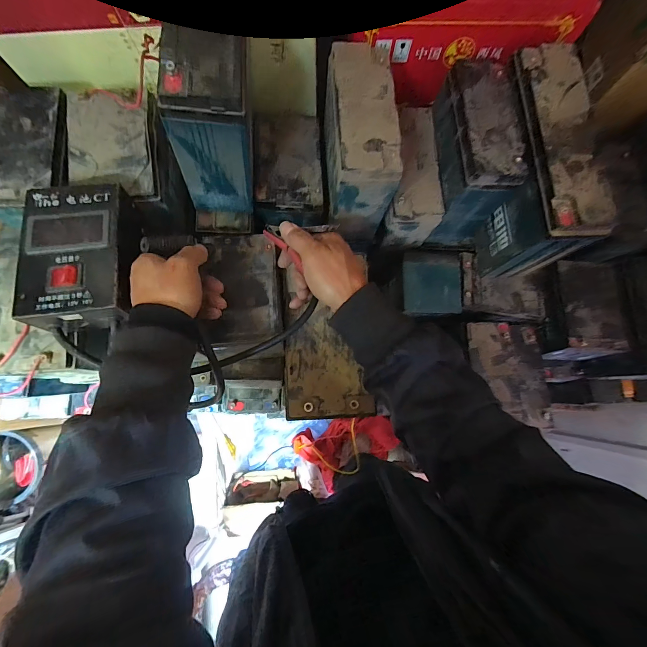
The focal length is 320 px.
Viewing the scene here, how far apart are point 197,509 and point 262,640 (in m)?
1.220

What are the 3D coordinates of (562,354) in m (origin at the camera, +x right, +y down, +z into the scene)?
(0.387, 0.050, 0.516)

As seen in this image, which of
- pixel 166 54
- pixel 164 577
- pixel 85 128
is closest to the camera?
pixel 164 577

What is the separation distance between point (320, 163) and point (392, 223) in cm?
13.6

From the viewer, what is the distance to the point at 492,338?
19.21 inches

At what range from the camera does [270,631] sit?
259 millimetres

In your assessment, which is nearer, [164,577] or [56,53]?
[164,577]

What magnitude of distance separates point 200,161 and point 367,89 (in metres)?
0.208

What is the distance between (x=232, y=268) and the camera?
1.335 ft

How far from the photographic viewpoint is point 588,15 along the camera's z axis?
384 mm

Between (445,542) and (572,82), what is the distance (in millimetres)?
535

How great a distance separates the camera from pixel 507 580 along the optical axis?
0.734 feet

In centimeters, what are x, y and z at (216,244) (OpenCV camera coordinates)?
(-13.9, -10.3, 41.4)

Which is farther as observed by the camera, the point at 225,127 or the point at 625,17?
the point at 625,17

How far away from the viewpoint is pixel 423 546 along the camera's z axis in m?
0.308

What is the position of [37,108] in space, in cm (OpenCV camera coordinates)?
(-34.0, -25.6, 37.9)

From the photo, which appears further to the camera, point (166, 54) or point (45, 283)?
point (45, 283)

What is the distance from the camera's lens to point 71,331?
14.61 inches

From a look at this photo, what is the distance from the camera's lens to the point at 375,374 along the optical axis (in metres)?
0.346

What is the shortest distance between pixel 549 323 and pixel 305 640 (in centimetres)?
52.7

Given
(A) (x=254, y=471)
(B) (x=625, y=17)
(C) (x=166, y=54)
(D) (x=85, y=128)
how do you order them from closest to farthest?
1. (C) (x=166, y=54)
2. (D) (x=85, y=128)
3. (B) (x=625, y=17)
4. (A) (x=254, y=471)

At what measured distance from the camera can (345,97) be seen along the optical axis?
0.362 meters

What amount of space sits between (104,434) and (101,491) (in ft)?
0.118
